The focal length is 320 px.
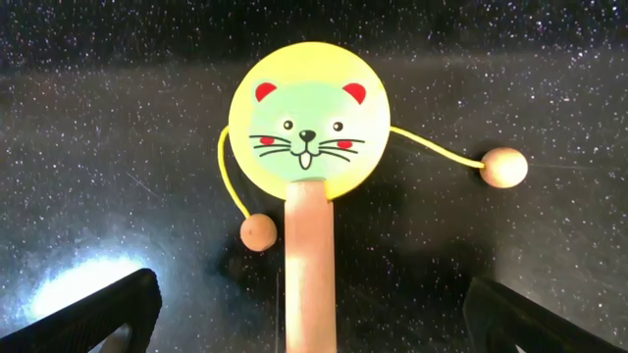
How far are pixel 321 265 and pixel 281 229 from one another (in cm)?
2.2

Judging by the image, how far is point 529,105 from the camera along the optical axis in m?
0.095

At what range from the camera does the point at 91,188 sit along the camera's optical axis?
0.386ft

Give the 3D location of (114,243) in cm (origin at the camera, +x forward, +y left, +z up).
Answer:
(11.6, 7.2, -2.3)

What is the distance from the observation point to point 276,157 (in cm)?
9.1

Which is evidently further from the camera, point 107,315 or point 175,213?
point 175,213

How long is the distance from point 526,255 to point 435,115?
50 millimetres

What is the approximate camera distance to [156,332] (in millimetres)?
114

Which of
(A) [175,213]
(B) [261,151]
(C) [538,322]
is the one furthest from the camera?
(A) [175,213]

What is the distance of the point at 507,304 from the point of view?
0.079 metres

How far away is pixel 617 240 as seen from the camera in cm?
9.2

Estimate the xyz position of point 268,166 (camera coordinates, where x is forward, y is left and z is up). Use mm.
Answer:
(92, 13, 4)

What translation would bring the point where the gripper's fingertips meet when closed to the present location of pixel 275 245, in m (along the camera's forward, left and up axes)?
(0.008, 0.013, 0.008)

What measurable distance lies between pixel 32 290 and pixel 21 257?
14mm

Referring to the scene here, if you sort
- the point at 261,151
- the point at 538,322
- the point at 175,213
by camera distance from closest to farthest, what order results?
the point at 538,322 < the point at 261,151 < the point at 175,213

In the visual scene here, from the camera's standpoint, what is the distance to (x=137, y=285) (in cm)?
8.4

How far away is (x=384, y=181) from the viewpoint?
4.02 inches

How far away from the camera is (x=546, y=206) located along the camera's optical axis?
0.095m

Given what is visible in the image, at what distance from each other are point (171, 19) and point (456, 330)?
0.141 metres

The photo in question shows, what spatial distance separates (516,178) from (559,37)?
1.75 inches

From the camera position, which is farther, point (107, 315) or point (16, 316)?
point (16, 316)

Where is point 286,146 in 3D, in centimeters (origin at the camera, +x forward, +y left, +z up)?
(9.1, 0.7, 0.9)

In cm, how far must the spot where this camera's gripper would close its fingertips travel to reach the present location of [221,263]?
3.4

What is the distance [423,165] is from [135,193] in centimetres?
10.0

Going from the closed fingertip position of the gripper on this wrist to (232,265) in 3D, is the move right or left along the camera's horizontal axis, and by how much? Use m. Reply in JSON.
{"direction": "left", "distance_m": 0.028}

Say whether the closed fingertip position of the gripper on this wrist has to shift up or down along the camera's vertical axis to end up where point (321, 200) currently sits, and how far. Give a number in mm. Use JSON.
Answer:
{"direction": "up", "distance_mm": 25}

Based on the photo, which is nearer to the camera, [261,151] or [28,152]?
[261,151]
